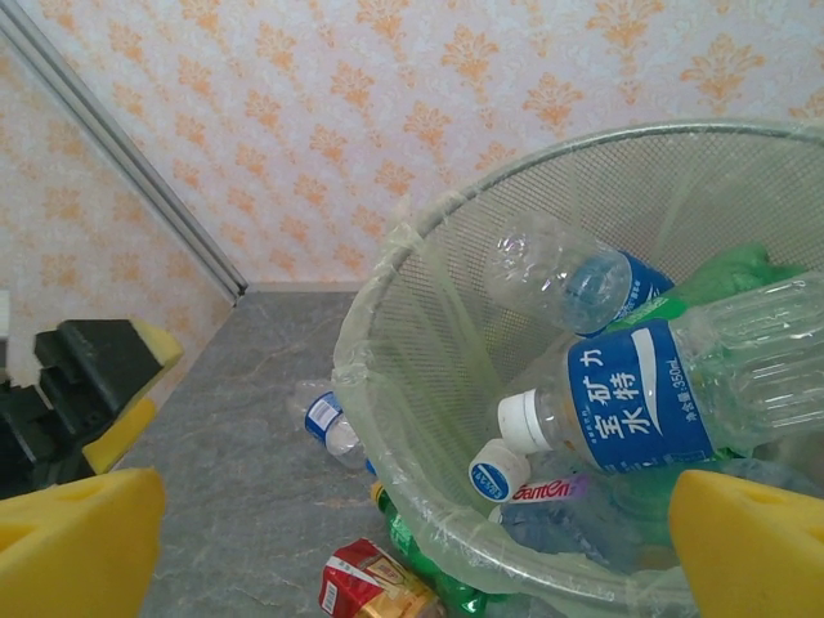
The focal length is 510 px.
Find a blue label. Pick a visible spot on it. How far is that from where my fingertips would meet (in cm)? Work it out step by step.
Where the fingertips would meet: at (419, 494), depth ≈ 9.3 cm
Blue label: at (639, 415), depth ≈ 20.5 cm
Forward = object depth - fingertip depth = 20.5 - 9.3 = 11.2 cm
Right of the fingertips ≈ 9.0 cm
Down from the fingertips ≈ 1.0 cm
Total distance = √(forward² + right² + down²) = √(11.2² + 9.0² + 1.0²) = 14.4 cm
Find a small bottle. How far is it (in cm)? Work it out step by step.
Position in the image: (550, 273)
Edge pixels: (555, 323), (595, 239)
Size in the image = √((595 - 555)² + (323 - 239)²) = 93 px
Actual size ≈ 6.0 cm
Distance from the camera = focal length · actual size / size in the image = 510 · 6.0 / 93 = 32.9 cm
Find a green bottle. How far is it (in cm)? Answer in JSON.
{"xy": [461, 598], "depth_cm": 37.8}
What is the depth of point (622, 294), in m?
0.312
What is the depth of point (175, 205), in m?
0.834
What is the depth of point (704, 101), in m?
0.445
